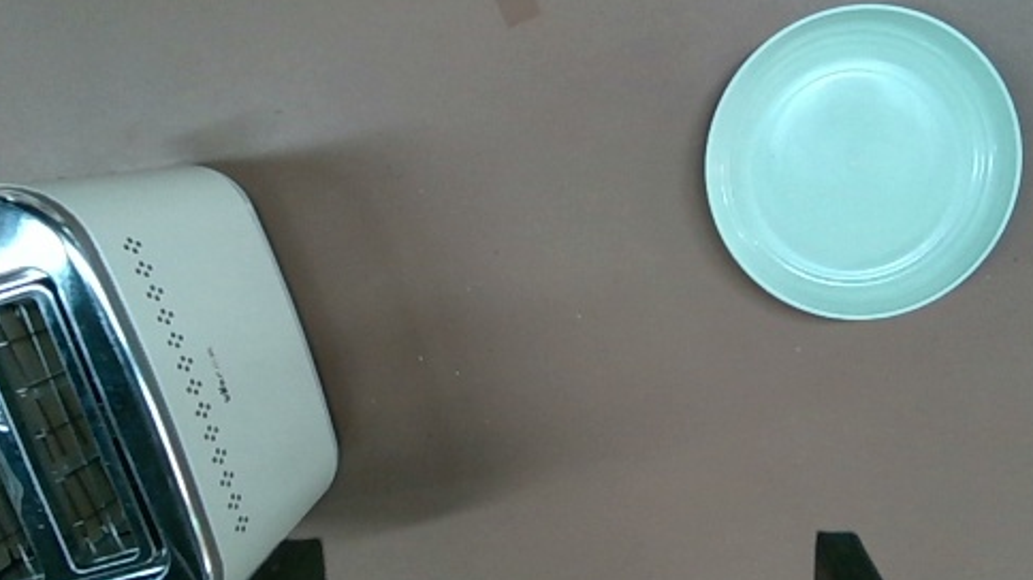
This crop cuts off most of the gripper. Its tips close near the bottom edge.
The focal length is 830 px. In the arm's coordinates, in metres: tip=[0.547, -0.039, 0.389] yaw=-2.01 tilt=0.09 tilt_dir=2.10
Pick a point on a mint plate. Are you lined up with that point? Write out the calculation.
Mint plate: pixel (861, 163)
Spot straight below the gripper: (643, 237)
Error right in the picture ≈ 0.143 m
Error up in the picture ≈ 0.047 m
Picture right, in the arm's axes = (cos(yaw), sin(yaw)) = (cos(-2.01), sin(-2.01)) = (-0.425, -0.905)
Picture up, in the arm's axes = (-sin(yaw), cos(yaw)) = (0.905, -0.425)
Move = error right · picture right + error up · picture up = 0.143 · (-0.425, -0.905) + 0.047 · (0.905, -0.425) = (-0.018, -0.149) m
New position = tip + move = (0.547, -0.039) + (-0.018, -0.149) = (0.529, -0.188) m
Length of the move = √((-0.018)² + (-0.149)²) = 0.150 m
Lined up (within 0.02 m)? 0.150 ≥ 0.02, so no
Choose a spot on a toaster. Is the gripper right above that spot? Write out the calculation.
Toaster: pixel (88, 427)
Spot straight below the gripper: (643, 237)
Error right in the picture ≈ -0.268 m
Error up in the picture ≈ -0.063 m
Picture right, in the arm's axes = (cos(yaw), sin(yaw)) = (cos(-2.01), sin(-2.01)) = (-0.425, -0.905)
Picture up, in the arm's axes = (-sin(yaw), cos(yaw)) = (0.905, -0.425)
Move = error right · picture right + error up · picture up = -0.268 · (-0.425, -0.905) + (-0.063) · (0.905, -0.425) = (0.057, 0.269) m
New position = tip + move = (0.547, -0.039) + (0.057, 0.269) = (0.604, 0.230) m
Length of the move = √(0.057² + 0.269²) = 0.275 m
Lined up (within 0.02 m)? 0.275 ≥ 0.02, so no
